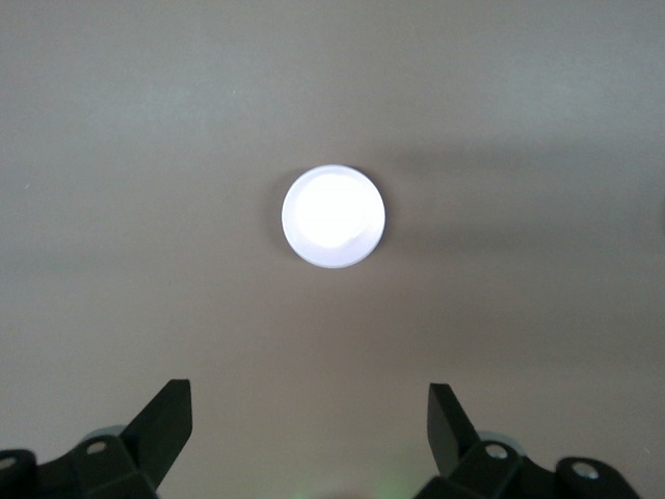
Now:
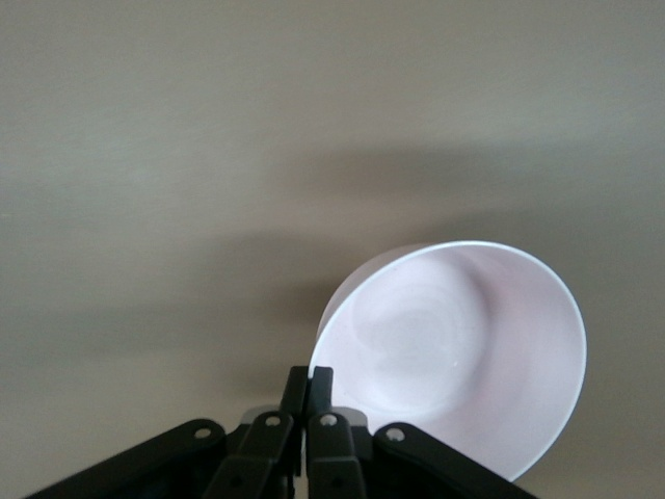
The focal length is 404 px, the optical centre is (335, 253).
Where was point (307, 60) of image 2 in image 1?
[400, 15]
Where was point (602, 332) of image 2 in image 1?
[557, 185]
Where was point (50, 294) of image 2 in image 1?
[253, 139]
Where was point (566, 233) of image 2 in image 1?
[539, 122]
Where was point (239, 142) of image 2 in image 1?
[360, 59]
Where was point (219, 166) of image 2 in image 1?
[348, 72]
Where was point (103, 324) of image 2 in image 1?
[278, 158]
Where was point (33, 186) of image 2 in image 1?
[252, 79]
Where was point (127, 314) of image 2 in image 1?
[291, 153]
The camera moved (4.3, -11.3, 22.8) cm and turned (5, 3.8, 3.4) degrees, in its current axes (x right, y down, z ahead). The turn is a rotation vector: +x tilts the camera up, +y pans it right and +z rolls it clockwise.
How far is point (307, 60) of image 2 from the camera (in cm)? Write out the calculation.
Same point in image 1: (400, 15)
Lens distortion: small
With the camera's turn undone = (400, 15) rotated by (-5, -3.8, -3.4) degrees = (358, 59)
Shift in x = 358 - 307 = 51 px
Pixels from centre = 358 - 335 = 23 px
Depth = (focal length * move right - pixels from centre * move ahead) / shift = (404 * 4.3 - 23 * 22.8) / 51 = (1737.2 - 524.4) / 51 = 1212.8 / 51 = 23.8 cm
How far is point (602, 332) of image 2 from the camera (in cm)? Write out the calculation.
Same point in image 1: (557, 185)
Lens distortion: small
With the camera's turn undone = (557, 185) rotated by (-5, -3.8, -3.4) degrees = (518, 211)
Shift in y = 211 - 332 = -121 px
Pixels from centre = 211 - 253 = -42 px
Depth = (focal length * move down - pixels from centre * move ahead) / shift = (404 * (-11.3) - (-42) * 22.8) / (-121) = (-4565.2 - (-957.6)) / (-121) = -3607.6 / (-121) = 29.8 cm
